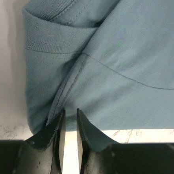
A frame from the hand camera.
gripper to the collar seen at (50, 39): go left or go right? left
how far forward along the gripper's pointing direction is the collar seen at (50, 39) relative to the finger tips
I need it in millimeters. roughly 28 millimeters
